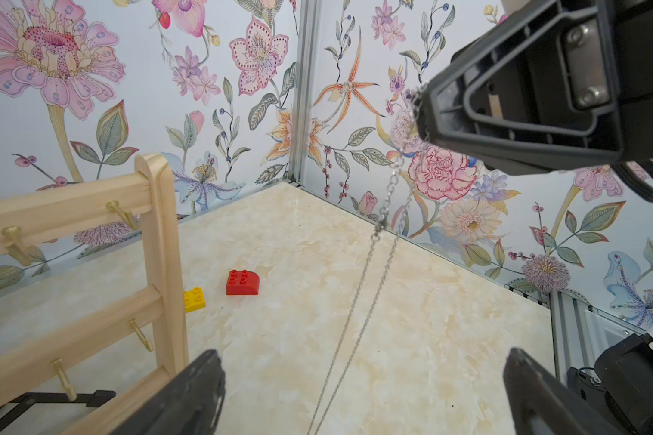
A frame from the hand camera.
To get the yellow brick at [195, 299] centred in the shot as soon as possible, should the camera turn left or right?
1) right
2) left
-> 2) left
Would a gripper entering from the right border of the photo reach the pale wooden jewelry display stand at [29, 220] sooner than one entering from the left border?
1) yes
2) no
-> 2) no
From the point of view of a person staring straight into this camera, is the pale wooden jewelry display stand at [29, 220] toward their right or left?
1) left
2) right
-> 2) right
